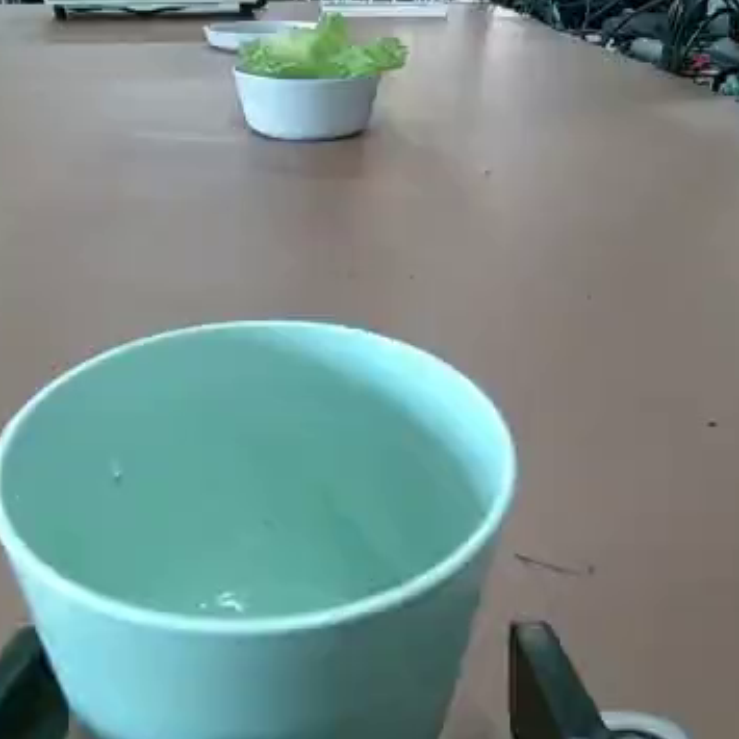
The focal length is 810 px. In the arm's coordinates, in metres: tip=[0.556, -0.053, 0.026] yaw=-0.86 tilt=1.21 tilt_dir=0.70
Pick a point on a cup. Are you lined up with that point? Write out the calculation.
Cup: at (252, 554)
Spot straight below the gripper: (295, 731)
Error right in the picture: about -0.010 m
Error up in the picture: about 0.015 m
Picture right, in the arm's axes = (cos(yaw), sin(yaw)) = (cos(-0.86), sin(-0.86)) = (0.652, -0.758)
Picture up, in the arm's axes = (-sin(yaw), cos(yaw)) = (0.758, 0.652)
Move = error right * picture right + error up * picture up = -0.010 * (0.652, -0.758) + 0.015 * (0.758, 0.652) = (0.005, 0.017) m
New position = tip + move = (0.556, -0.053) + (0.005, 0.017) = (0.561, -0.036) m
Distance to move = sqrt(0.005^2 + 0.017^2) = 0.018 m
Lined up (within 0.02 m)? 0.018 < 0.02, so yes
